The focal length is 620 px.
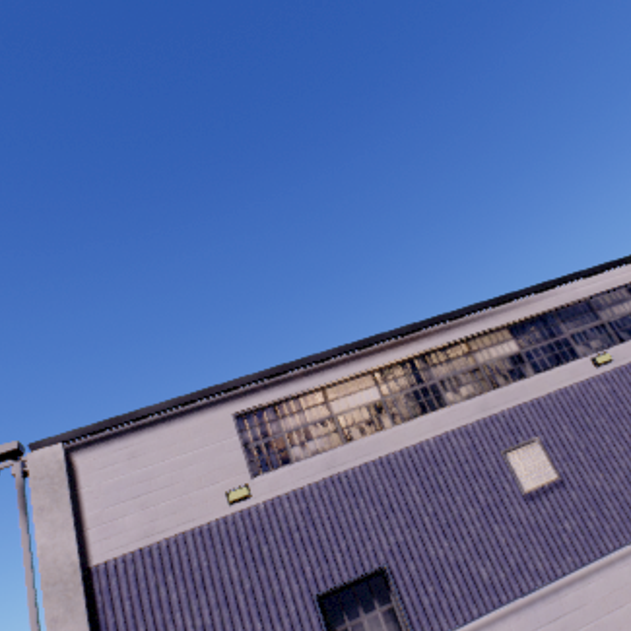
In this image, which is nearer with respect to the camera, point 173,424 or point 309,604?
point 309,604

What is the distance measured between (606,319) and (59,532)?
1386cm

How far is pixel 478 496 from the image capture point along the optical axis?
13945 millimetres

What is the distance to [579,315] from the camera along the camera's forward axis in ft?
54.1

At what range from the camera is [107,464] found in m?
13.7

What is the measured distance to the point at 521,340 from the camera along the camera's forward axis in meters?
16.0

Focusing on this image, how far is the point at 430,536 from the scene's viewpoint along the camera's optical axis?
44.2ft

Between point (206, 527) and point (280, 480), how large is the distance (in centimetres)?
171

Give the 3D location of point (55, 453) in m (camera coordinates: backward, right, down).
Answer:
(-13.55, -5.34, 2.77)

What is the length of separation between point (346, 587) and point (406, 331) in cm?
579

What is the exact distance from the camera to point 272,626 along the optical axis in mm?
12559

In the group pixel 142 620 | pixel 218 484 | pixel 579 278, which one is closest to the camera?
pixel 142 620

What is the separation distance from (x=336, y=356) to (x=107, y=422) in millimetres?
5294

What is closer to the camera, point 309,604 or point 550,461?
point 309,604

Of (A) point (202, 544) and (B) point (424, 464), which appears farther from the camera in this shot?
(B) point (424, 464)

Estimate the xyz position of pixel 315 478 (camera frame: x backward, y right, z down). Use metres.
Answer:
(-13.87, 0.03, 3.43)

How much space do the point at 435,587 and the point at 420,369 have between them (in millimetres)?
4685

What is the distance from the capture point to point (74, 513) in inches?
521

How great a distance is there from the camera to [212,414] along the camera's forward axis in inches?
566

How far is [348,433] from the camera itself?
14.5m

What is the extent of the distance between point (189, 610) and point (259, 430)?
144 inches

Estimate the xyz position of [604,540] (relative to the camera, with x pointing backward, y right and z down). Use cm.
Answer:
(-1369, 619, 473)

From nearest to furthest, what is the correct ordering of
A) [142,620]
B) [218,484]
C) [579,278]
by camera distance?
[142,620]
[218,484]
[579,278]
